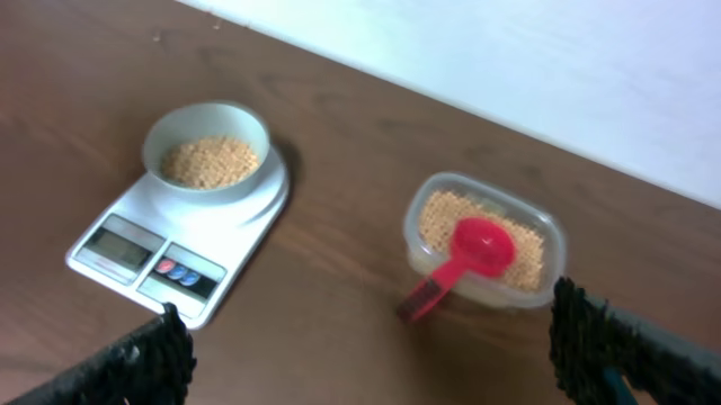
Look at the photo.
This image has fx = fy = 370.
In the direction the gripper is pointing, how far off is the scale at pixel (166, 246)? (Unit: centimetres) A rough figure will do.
The scale at pixel (166, 246): 24 centimetres.
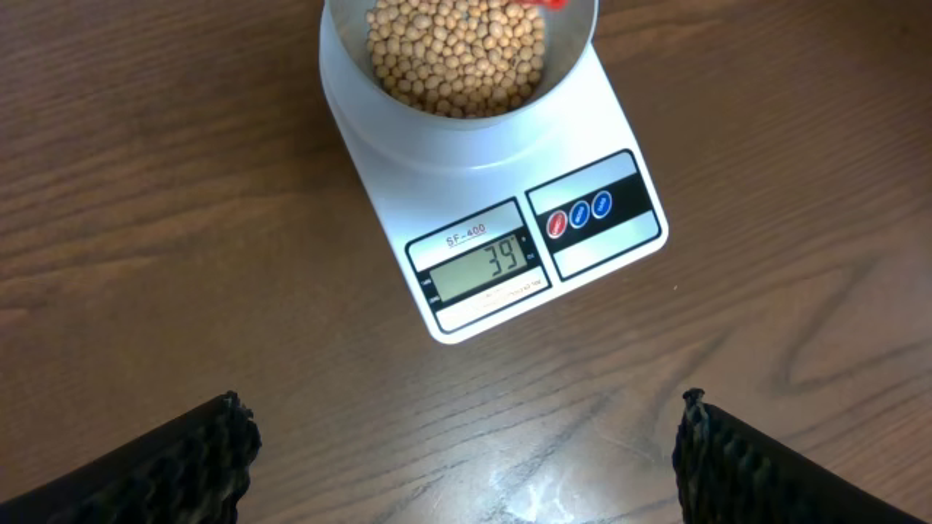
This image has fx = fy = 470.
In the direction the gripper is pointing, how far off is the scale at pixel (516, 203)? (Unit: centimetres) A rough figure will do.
The scale at pixel (516, 203): 18 centimetres.
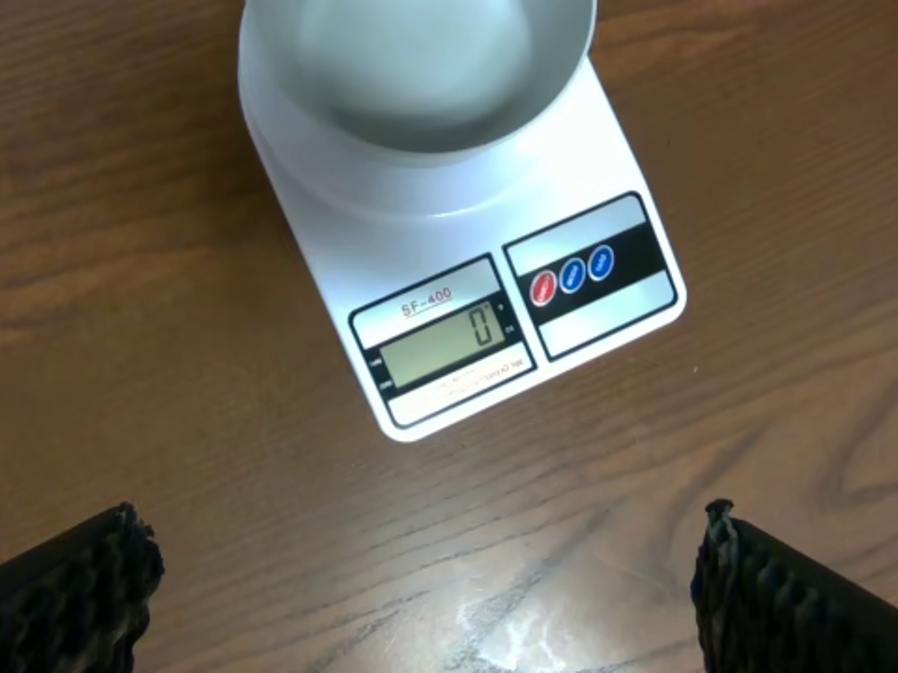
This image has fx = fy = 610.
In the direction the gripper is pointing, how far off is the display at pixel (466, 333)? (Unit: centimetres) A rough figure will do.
The display at pixel (466, 333): 17 centimetres.
